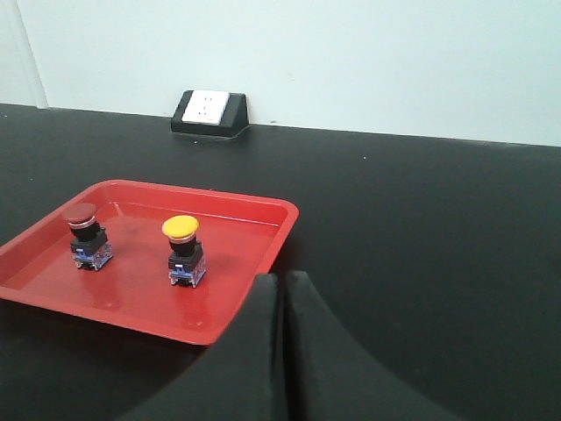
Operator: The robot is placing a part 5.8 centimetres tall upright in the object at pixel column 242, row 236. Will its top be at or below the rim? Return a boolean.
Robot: false
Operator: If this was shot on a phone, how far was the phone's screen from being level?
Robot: 59 degrees
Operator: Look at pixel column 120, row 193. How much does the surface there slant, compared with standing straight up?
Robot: 20 degrees
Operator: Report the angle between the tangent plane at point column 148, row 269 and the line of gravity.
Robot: 89 degrees
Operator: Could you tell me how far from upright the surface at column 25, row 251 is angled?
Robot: 16 degrees
